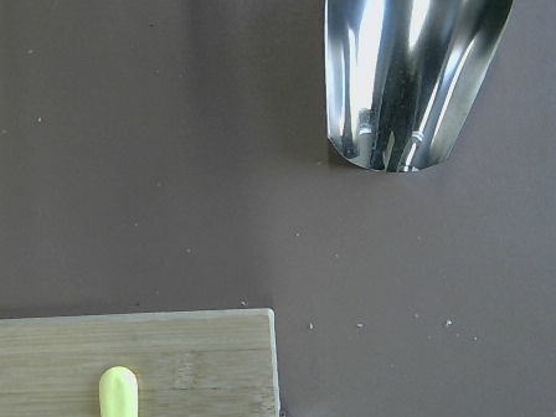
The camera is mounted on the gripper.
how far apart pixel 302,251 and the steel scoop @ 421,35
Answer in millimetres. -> 140 mm
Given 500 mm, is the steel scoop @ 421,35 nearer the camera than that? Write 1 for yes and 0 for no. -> 1
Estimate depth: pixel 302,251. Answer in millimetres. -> 346 mm
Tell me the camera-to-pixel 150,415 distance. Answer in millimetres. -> 339 mm
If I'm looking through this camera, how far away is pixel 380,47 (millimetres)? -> 316 mm
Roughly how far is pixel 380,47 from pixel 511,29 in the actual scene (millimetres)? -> 81 mm
